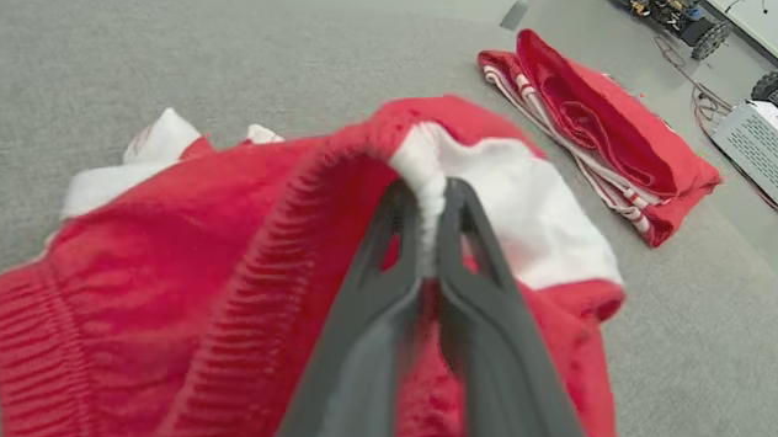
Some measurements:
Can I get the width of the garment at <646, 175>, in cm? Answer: Approximately 6.3 centimetres
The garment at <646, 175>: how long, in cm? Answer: Approximately 17.9 centimetres
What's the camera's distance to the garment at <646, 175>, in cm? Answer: Approximately 40.3 centimetres
